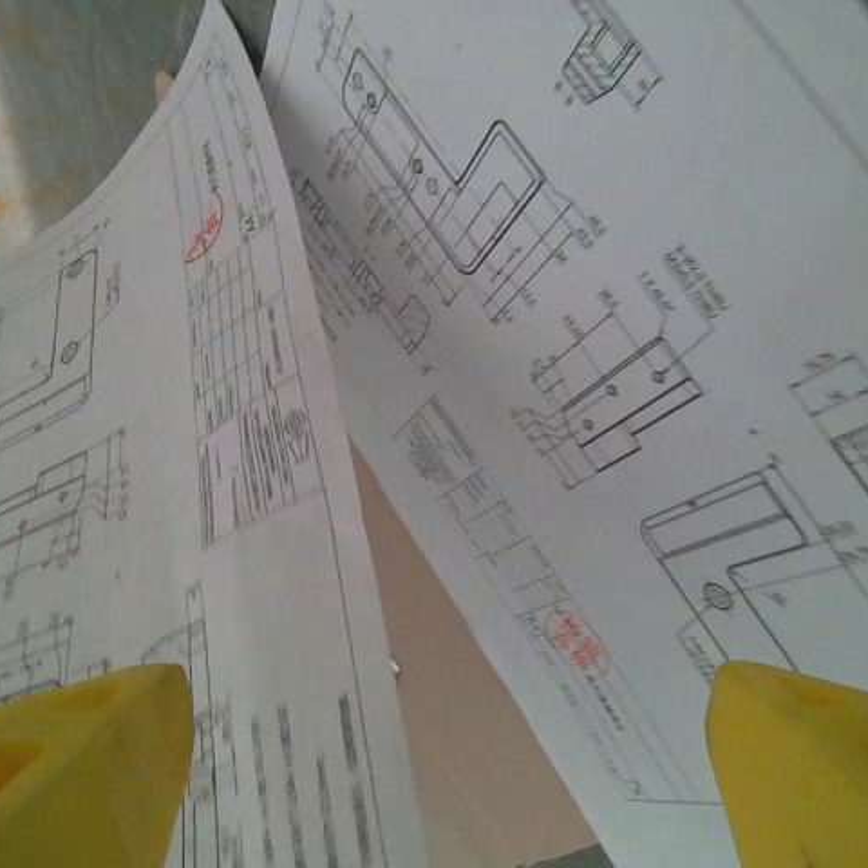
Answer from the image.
the sheet seen at (666, 266) left/right of gripper - Right
the printed drawing seen at (610, 62) side relative to gripper (left/right) - Right
remaining stroke from the fingertips to the sheet seen at (666, 266) - 2.8 in
approach-axis distance from fingertips to the printed drawing seen at (610, 62) - 3.1 in
